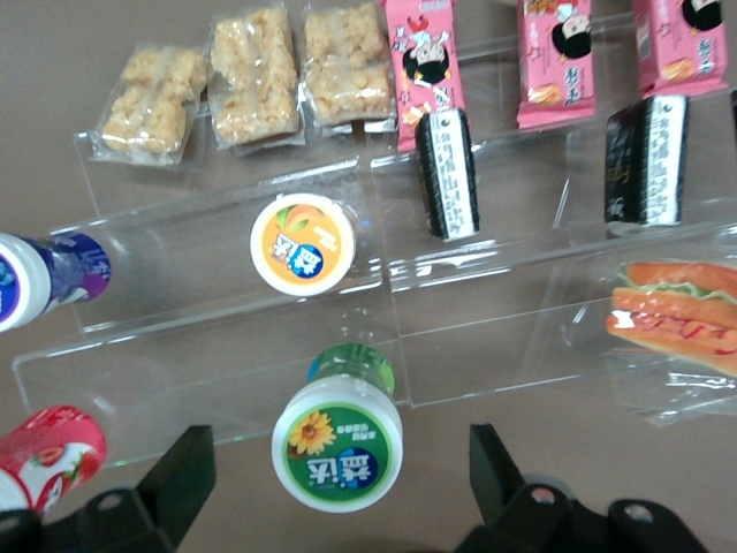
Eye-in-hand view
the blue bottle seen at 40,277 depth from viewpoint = 24.7 cm
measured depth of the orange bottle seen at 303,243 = 23.6 cm
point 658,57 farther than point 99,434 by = 5.4 cm
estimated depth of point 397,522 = 43.7 cm
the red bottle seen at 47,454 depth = 23.1 cm
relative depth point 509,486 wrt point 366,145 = -28.5 cm
